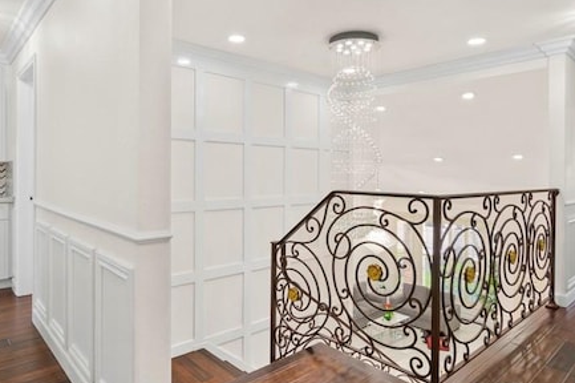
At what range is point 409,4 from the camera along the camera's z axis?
2822 millimetres

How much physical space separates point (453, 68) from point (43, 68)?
157 inches

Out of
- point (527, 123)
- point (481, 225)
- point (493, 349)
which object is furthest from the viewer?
point (481, 225)

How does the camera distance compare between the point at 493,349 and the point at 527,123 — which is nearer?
the point at 493,349

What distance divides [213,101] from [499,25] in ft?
8.97

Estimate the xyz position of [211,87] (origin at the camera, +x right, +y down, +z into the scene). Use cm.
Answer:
(-79, -109, 408)

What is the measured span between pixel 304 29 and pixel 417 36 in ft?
3.43

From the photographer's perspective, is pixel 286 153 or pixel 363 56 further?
pixel 286 153

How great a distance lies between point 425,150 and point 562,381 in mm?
3446

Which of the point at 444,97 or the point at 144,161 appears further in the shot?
the point at 444,97

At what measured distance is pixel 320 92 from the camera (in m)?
5.19

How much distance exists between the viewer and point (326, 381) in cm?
228

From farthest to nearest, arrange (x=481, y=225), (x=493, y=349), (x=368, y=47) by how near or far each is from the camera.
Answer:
(x=481, y=225)
(x=368, y=47)
(x=493, y=349)

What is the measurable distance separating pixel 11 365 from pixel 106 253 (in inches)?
60.2

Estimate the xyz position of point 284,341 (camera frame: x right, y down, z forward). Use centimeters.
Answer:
(-2, 108, 299)

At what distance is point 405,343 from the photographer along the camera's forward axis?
19.7ft

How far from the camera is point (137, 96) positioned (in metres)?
1.59

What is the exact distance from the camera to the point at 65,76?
248 cm

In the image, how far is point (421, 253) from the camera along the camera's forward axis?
652 centimetres

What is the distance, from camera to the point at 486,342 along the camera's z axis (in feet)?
8.75

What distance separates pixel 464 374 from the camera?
241 centimetres

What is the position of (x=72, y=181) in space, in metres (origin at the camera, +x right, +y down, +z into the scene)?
(-1.30, -0.07, 2.41)

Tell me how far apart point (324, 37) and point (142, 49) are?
2352 mm
